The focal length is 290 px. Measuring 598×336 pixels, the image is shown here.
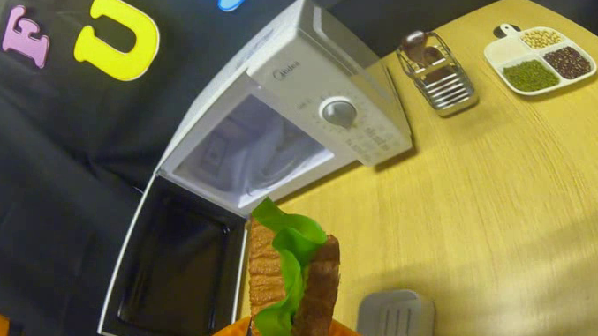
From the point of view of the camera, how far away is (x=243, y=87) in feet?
1.141

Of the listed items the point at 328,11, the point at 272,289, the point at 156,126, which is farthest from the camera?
the point at 156,126

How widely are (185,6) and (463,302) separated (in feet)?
2.704

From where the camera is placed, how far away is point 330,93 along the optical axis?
1.039ft

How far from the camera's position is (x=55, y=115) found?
81.3 centimetres

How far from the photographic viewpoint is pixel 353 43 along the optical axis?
425 mm

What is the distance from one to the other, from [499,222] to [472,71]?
28.7 cm

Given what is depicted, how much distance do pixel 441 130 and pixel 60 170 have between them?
4.709ft

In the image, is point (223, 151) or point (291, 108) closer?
point (291, 108)

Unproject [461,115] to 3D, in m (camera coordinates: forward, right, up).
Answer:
(0.347, 0.228, 0.089)

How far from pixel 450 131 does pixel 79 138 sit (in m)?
1.229

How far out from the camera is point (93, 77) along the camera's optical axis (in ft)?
2.345

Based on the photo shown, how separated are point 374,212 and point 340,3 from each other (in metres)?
0.509

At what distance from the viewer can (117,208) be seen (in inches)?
43.57

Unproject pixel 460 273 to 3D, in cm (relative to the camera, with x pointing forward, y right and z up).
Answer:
(23.1, 16.4, -11.3)

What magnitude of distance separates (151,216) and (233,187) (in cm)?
19.2

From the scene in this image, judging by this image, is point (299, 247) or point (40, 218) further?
point (40, 218)

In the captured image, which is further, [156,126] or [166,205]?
[156,126]

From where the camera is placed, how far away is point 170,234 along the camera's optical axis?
0.438 m

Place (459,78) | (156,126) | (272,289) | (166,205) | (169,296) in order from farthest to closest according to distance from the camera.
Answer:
(156,126) → (166,205) → (169,296) → (459,78) → (272,289)

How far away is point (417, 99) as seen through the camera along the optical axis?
0.437 meters

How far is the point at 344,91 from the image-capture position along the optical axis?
0.313 meters

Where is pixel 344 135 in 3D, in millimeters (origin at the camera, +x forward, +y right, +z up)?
(362, 59, 49)
